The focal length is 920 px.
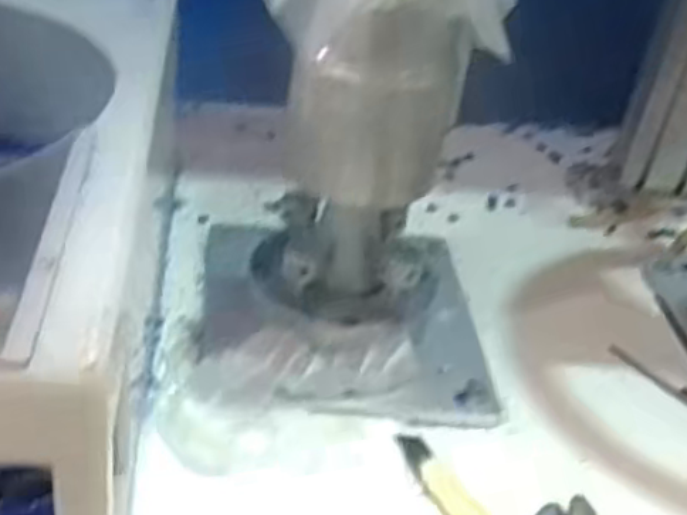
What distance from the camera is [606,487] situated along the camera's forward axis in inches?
24.30

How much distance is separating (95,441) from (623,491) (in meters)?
0.370

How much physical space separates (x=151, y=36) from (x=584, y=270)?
0.423 m

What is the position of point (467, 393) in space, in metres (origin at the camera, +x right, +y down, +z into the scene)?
(0.085, 0.095, 0.660)

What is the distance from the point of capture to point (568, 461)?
0.642 meters

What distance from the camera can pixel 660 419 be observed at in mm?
689

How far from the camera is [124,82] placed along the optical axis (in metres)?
0.614

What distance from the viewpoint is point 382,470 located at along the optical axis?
0.597 meters

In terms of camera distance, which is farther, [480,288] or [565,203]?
[565,203]

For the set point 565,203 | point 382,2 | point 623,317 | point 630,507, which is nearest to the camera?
point 382,2

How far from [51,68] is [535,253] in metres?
0.454

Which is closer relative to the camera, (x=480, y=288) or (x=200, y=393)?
(x=200, y=393)

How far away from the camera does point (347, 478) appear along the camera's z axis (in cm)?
58.4

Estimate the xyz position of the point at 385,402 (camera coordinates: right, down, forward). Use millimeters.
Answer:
(28, 100, 645)

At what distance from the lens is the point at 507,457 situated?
633mm

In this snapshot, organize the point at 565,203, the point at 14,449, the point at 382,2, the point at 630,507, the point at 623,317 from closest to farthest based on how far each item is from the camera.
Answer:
1. the point at 14,449
2. the point at 382,2
3. the point at 630,507
4. the point at 623,317
5. the point at 565,203

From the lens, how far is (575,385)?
0.708m

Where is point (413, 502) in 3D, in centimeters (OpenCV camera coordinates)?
(4.3, 15.3, 58.4)

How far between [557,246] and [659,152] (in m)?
0.160

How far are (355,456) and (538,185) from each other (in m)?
0.457

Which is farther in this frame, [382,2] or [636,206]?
[636,206]

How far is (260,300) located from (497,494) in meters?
0.214

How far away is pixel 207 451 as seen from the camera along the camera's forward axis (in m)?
0.570
